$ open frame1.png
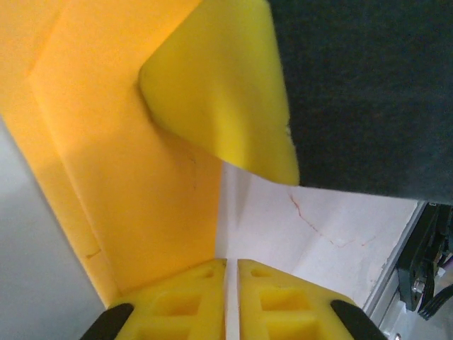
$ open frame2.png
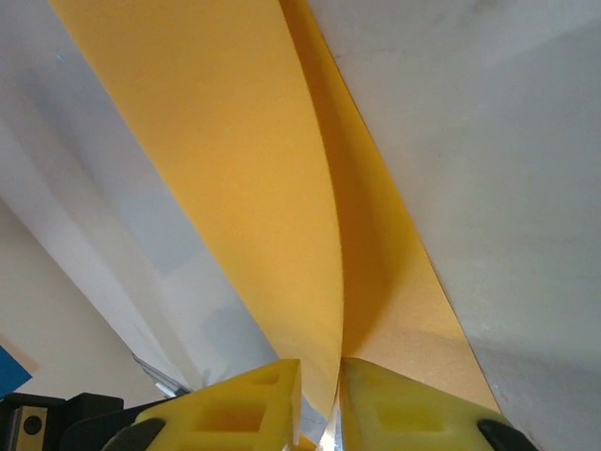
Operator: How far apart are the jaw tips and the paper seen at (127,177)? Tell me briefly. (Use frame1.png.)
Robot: About 1.9 inches straight-line.
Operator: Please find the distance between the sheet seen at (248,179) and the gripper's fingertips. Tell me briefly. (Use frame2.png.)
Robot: The fingertips are 2.3 inches from the sheet seen at (248,179).
